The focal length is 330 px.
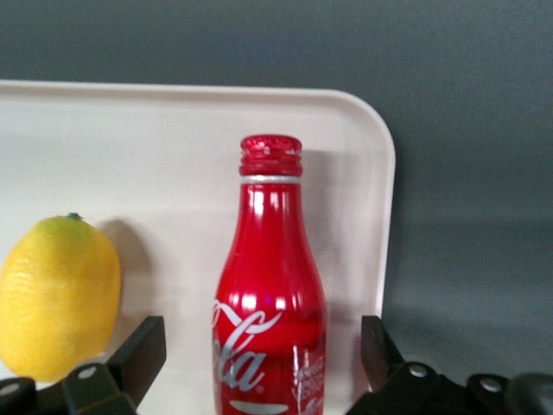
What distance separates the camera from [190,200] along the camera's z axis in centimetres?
19.3

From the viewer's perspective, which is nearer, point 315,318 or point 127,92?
point 315,318

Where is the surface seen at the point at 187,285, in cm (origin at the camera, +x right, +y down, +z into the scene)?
(-5.4, 4.5, 19.3)

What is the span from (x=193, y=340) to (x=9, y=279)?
95 mm

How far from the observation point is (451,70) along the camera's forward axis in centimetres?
17.6

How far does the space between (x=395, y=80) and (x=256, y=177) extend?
0.098 metres

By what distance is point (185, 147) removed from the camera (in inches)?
7.61

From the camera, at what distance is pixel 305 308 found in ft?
0.453

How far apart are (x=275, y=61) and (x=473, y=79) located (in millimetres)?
107

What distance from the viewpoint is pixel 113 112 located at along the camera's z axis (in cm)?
19.8

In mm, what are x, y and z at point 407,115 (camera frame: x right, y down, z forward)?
(68, -50, 179)

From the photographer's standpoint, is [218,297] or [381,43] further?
[381,43]

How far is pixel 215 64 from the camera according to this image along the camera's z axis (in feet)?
0.628

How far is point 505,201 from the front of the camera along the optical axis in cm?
17.3

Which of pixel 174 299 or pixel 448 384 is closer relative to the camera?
pixel 448 384

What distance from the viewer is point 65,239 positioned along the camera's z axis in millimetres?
156

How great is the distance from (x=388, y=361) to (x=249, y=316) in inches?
2.20

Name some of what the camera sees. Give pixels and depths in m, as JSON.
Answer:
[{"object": "coke bottle", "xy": [270, 298], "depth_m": 0.135}]
